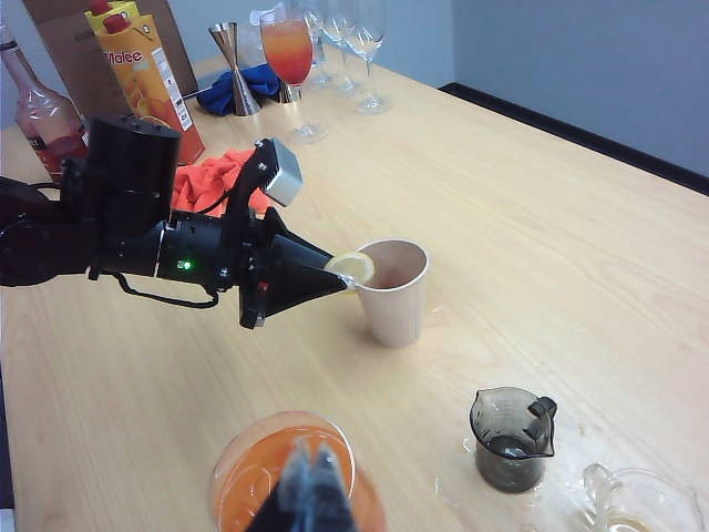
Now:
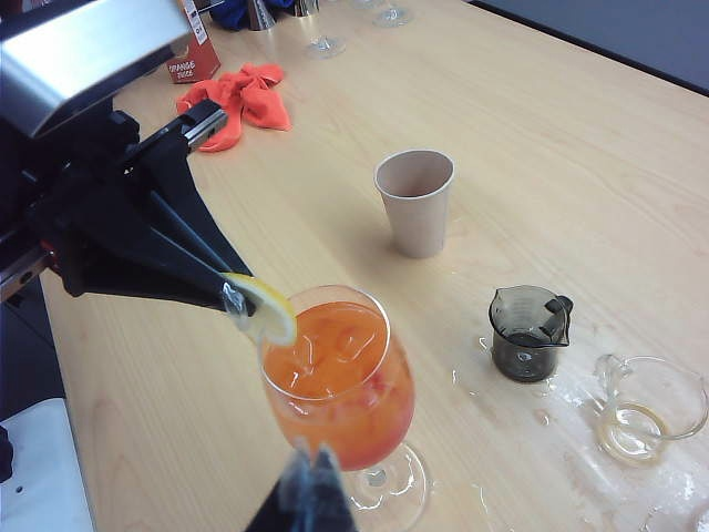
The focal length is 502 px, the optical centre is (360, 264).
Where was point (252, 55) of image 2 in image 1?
[236, 140]
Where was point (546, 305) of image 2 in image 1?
[529, 407]
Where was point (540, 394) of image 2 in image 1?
[526, 506]
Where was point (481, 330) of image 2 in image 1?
[463, 432]
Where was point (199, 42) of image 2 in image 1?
[184, 128]
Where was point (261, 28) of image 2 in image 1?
[247, 114]
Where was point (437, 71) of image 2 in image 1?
[415, 157]
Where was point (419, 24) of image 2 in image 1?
[398, 113]
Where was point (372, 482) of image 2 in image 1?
out of view
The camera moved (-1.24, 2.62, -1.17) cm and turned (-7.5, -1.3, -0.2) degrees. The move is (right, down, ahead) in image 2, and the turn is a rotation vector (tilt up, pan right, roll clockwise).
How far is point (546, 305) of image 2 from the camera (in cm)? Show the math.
Match in image 1: (529, 407)
Lens distortion: small
Corrected for the turn = (529, 407) rotated by (7.5, 1.3, 0.2) degrees = (536, 340)
Disparity in y = 340 - 305 = 35 px
Pixels from centre = 340 - 264 = 76 px
Depth = (focal length · move down - pixels from centre · move ahead) / disparity = (502 · 2.62 - 76 · (-1.17)) / 35 = (1315.24 - (-88.92)) / 35 = 1404.16 / 35 = 40.1 cm
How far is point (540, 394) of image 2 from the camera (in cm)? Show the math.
Match in image 1: (526, 506)
Lens distortion: small
Corrected for the turn = (526, 506) rotated by (7.5, 1.3, 0.2) degrees = (529, 431)
Disparity in y = 431 - 394 = 37 px
Pixels from centre = 431 - 264 = 167 px
Depth = (focal length · move down - pixels from centre · move ahead) / disparity = (502 · 2.62 - 167 · (-1.17)) / 37 = (1315.24 - (-195.39)) / 37 = 1510.63 / 37 = 40.8 cm
